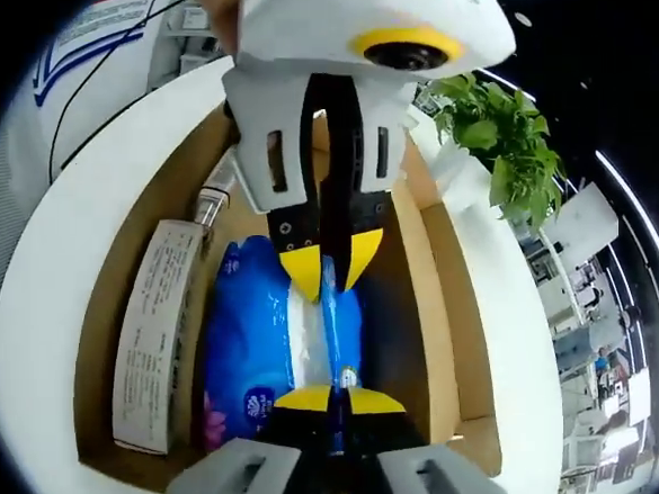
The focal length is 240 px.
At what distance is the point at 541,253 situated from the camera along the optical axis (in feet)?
8.859

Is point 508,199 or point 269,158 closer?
point 269,158

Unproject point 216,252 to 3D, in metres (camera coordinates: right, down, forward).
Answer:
(-0.092, 0.003, 0.180)

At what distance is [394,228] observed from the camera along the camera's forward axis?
162 mm

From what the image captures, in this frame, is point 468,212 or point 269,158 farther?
point 468,212

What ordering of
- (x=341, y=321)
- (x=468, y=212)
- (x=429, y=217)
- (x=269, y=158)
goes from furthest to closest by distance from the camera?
(x=468, y=212)
(x=429, y=217)
(x=341, y=321)
(x=269, y=158)

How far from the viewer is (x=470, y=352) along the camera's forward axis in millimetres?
206

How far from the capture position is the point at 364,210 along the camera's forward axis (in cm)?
12.0

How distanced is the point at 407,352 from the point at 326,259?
7.4cm

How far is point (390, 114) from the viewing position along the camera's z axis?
3.87 inches

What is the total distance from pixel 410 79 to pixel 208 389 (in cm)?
17.5

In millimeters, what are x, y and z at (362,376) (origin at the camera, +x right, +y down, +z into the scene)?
(20, 78, 128)

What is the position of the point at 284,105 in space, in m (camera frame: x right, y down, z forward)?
(-0.017, -0.055, 0.078)

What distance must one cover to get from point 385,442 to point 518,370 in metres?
0.443

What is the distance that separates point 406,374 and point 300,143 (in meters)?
0.125

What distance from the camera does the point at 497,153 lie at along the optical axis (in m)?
0.319

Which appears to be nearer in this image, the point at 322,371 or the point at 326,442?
the point at 326,442

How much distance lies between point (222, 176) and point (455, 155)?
429mm

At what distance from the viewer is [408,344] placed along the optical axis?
118 mm

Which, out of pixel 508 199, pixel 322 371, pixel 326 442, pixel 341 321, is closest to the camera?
pixel 326 442

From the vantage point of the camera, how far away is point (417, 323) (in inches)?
4.67

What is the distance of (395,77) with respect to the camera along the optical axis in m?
0.081

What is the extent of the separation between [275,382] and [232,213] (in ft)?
0.530
